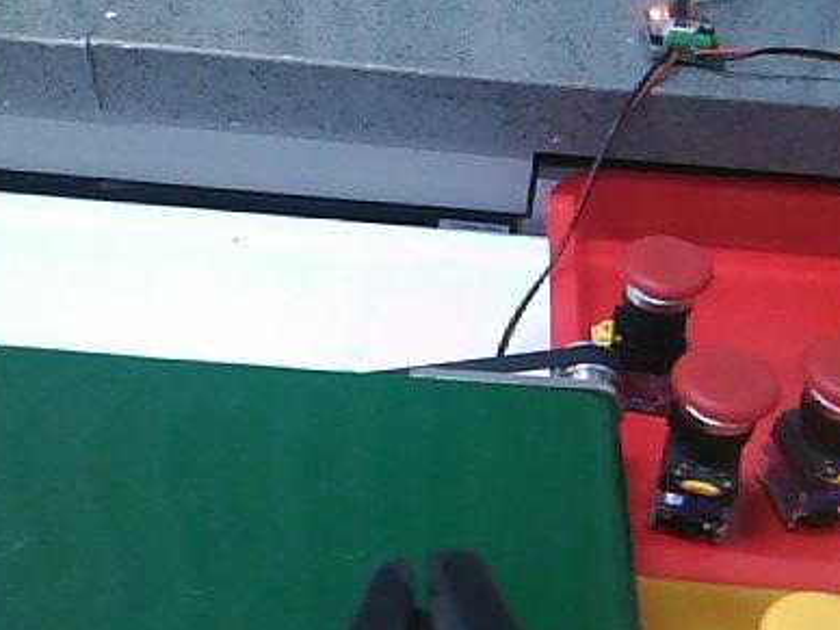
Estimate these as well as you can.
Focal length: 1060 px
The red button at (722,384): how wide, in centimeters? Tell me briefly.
The width of the red button at (722,384) is 3.7 cm.
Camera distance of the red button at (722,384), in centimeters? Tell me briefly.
The camera sees the red button at (722,384) at a depth of 38.2 cm.
